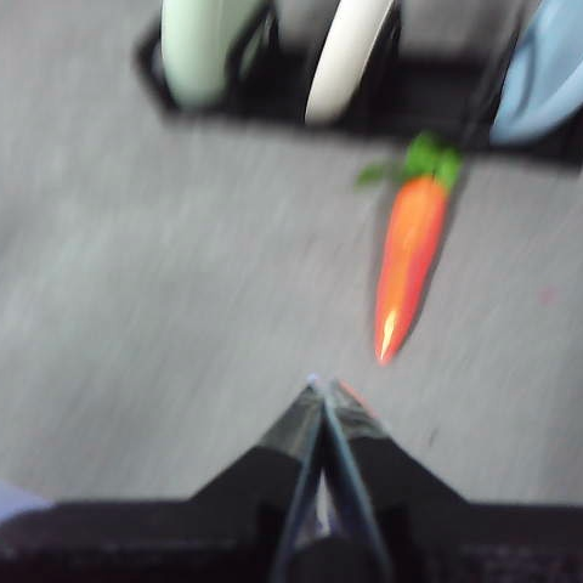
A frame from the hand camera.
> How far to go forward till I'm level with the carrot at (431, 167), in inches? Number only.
12.6
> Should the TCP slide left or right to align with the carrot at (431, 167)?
right
